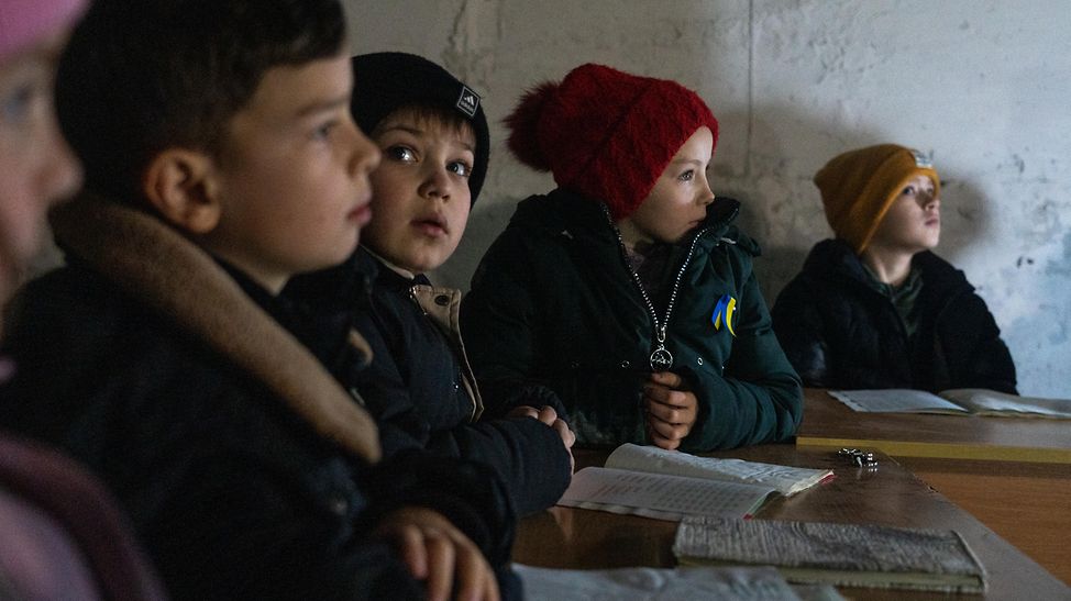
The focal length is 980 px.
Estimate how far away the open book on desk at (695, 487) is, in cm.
114.0
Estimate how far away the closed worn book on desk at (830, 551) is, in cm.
83.8
